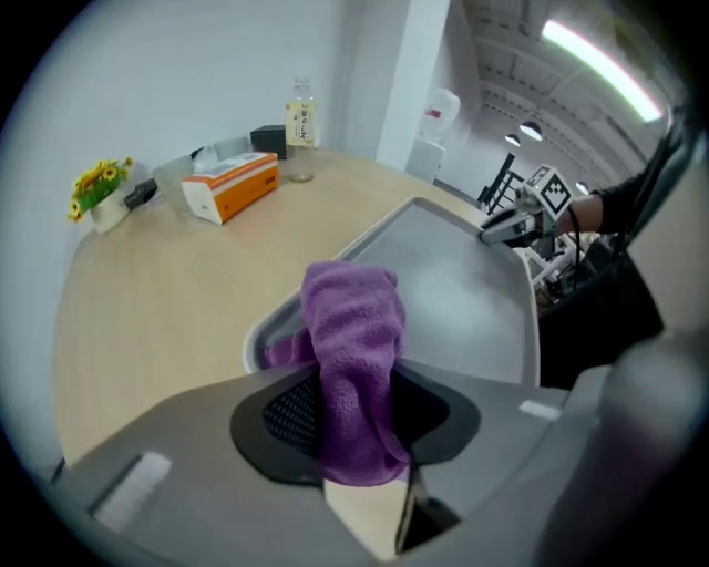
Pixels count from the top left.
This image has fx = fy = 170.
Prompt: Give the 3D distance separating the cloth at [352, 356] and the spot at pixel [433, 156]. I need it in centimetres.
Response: Approximately 171.9cm.

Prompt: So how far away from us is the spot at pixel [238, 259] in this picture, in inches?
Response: Approximately 7.1in.

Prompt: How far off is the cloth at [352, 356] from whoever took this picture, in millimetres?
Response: Approximately 82mm.

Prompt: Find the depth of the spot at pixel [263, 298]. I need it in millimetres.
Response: Approximately 155mm.

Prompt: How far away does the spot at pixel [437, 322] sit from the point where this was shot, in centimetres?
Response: Approximately 15.6cm.

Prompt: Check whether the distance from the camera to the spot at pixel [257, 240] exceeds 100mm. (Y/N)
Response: Y.

